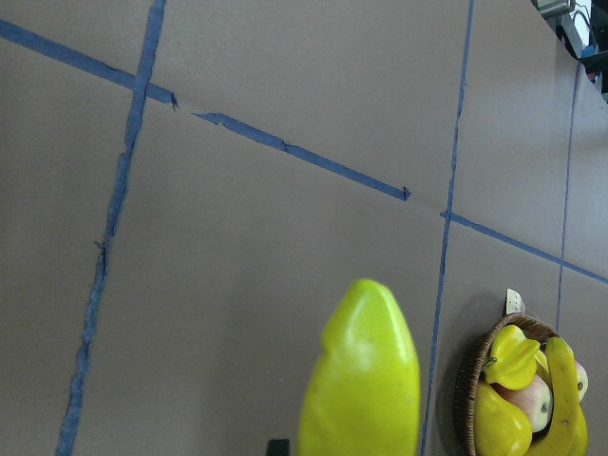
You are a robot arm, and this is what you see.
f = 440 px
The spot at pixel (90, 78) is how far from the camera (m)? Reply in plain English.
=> Looks like 0.276 metres.
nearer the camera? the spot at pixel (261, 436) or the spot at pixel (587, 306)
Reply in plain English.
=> Going with the spot at pixel (261, 436).
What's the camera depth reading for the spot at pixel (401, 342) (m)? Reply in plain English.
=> Approximately 0.215 metres.
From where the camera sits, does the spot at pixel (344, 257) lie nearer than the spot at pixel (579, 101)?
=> yes
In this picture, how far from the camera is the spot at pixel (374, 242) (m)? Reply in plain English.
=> About 0.458 metres.
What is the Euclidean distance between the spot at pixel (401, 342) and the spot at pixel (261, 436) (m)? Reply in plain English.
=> Looks like 0.206 metres.
